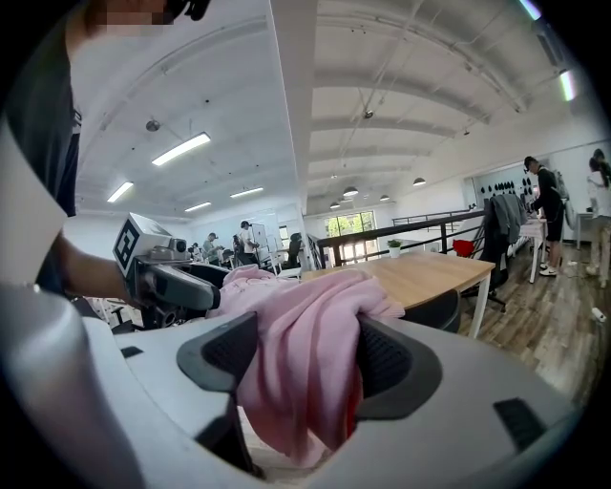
- the spot at 282,131 camera range (meters): 2.96
- straight-line distance the spot at 341,114 to the spot at 348,206 (meters): 3.59
- nearer the camera, the spot at 334,230 or the spot at 234,131: spot at 234,131
- viewer distance to the spot at 340,191 (meters): 5.85
- far object the spot at 343,134 vs the spot at 341,114: spot at 343,134
- depth to the spot at 348,206 (meters): 5.78
